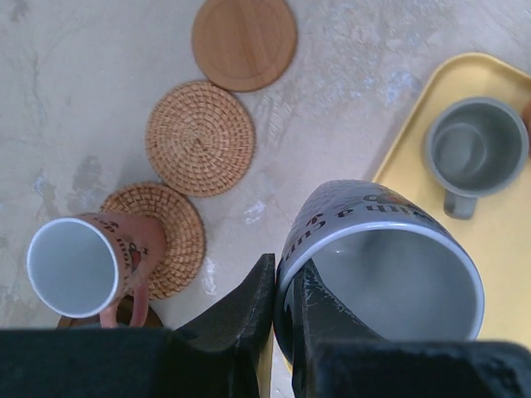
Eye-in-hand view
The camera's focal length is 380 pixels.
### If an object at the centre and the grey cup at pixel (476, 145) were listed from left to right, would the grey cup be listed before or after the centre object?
After.

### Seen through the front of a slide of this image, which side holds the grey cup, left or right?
Right.

